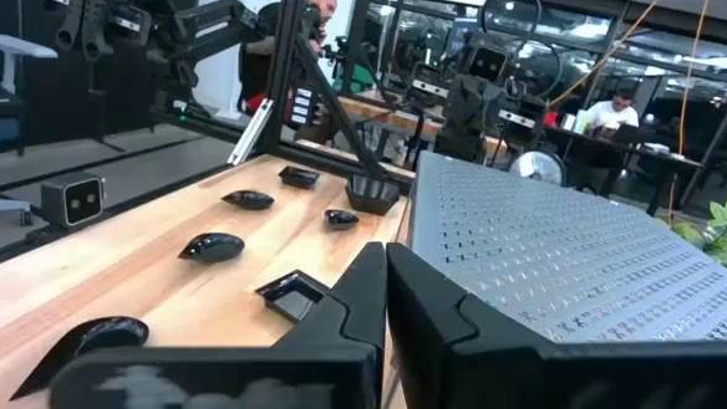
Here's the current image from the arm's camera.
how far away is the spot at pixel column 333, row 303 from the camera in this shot ~7.1cm
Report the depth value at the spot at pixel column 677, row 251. ~30.2cm
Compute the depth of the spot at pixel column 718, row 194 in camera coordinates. ~375.0cm
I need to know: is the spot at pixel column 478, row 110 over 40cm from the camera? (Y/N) Y
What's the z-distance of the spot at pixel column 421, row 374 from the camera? ~7.6cm
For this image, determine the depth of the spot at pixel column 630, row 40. ~349.6cm
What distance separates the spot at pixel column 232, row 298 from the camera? ~37.3cm
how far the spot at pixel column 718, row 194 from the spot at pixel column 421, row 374 ~491.4cm
